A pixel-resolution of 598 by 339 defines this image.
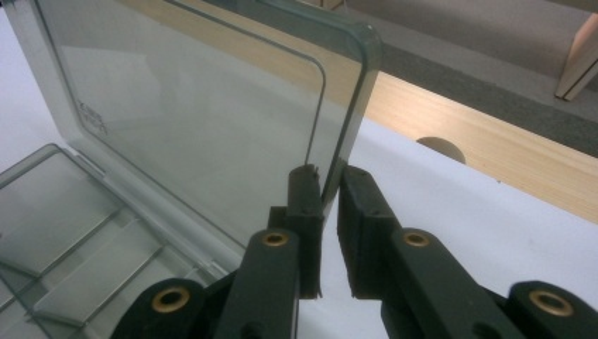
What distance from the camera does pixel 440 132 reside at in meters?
0.291

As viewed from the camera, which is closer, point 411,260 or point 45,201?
point 411,260

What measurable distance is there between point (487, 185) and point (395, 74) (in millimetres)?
1195

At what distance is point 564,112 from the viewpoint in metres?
1.183

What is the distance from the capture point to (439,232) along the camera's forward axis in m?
0.211

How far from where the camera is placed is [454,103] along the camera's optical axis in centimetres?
31.5

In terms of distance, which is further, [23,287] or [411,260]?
[23,287]

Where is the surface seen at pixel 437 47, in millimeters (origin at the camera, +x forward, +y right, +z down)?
(1422, 650, -569)

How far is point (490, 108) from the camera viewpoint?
1.202 m

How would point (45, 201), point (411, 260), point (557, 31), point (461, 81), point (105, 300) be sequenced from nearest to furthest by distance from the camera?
point (411, 260) < point (105, 300) < point (45, 201) < point (461, 81) < point (557, 31)

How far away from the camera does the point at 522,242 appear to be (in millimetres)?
206

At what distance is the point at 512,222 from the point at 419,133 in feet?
0.363

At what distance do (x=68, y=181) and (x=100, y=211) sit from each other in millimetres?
31

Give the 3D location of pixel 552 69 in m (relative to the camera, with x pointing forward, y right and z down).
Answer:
(1.332, 1.110, -0.435)

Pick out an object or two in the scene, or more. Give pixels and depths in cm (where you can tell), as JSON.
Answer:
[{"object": "wooden strip", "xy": [492, 149], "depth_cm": 27.8}, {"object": "lid", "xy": [198, 106]}]

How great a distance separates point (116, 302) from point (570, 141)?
1443mm

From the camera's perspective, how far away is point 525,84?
127.8 cm

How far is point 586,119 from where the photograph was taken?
3.807ft
